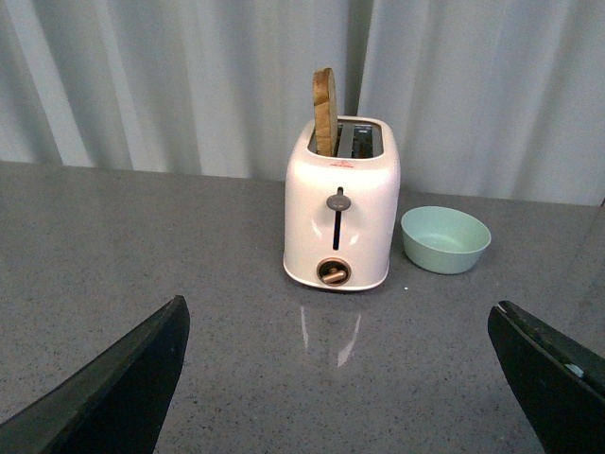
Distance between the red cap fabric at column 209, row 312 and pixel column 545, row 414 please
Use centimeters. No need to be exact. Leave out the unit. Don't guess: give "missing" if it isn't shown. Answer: missing
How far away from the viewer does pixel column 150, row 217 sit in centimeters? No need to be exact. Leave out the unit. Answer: 62
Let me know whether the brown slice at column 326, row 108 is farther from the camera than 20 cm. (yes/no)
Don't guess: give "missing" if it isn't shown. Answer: yes
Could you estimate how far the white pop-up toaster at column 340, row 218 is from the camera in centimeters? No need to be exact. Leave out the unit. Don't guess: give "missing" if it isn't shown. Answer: 39
